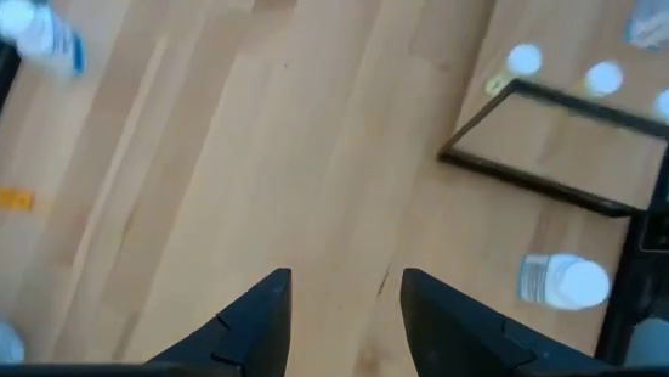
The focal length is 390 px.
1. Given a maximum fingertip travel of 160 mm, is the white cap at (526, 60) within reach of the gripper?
No.
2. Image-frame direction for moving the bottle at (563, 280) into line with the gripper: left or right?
Left.
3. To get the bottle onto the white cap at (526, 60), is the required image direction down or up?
Up.
